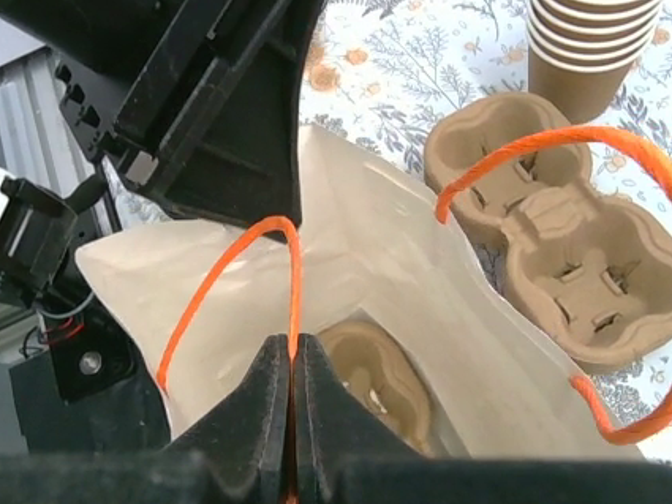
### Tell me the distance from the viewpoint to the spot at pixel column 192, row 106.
7.0 inches

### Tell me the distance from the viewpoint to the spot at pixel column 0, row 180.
16.2 inches

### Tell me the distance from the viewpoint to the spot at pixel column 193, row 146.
7.3 inches

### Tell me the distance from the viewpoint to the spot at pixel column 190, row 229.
9.6 inches

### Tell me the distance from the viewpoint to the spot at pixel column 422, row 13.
24.4 inches

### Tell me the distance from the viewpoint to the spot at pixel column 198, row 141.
7.3 inches

